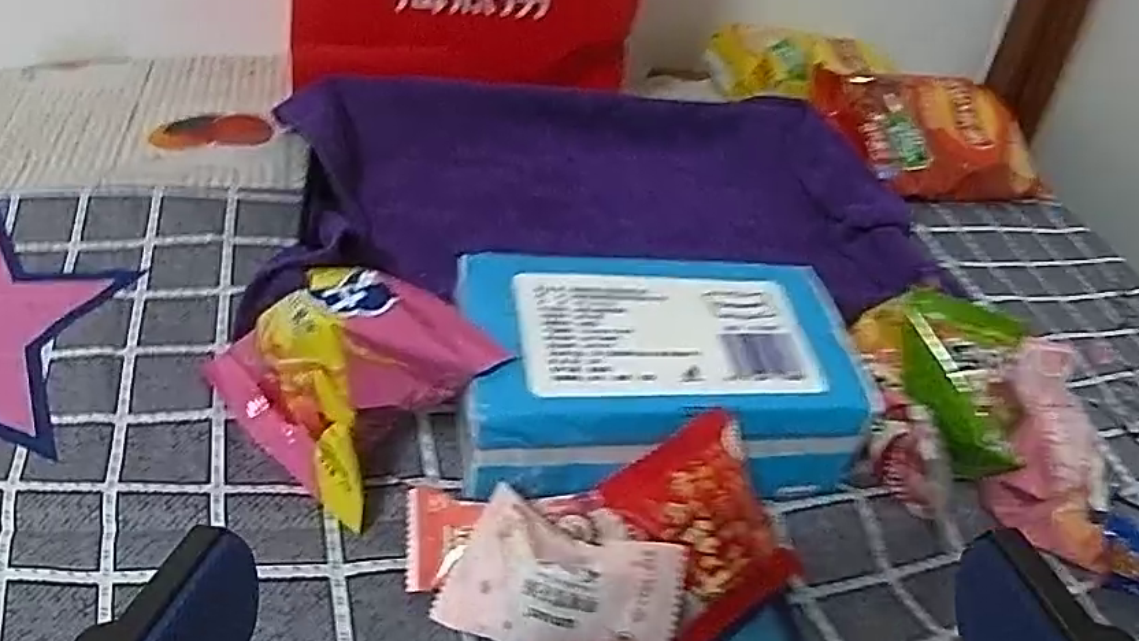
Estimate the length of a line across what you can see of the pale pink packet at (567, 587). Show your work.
Actual size ≈ 7.6 cm
Edge pixels: (462, 548), (675, 628)
Size in pixels = √((675 − 462)² + (628 − 548)²) = 228 px
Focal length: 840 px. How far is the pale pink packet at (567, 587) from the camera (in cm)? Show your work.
Depth = focal length × actual size / size in pixels = 840 × 7.6 / 228 = 28.0 cm
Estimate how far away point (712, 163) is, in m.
0.548
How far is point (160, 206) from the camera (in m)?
0.404
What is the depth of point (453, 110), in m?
0.506
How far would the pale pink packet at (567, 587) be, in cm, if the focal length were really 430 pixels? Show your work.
Depth = focal length × actual size / size in pixels = 430 × 7.6 / 228 = 14.3 cm
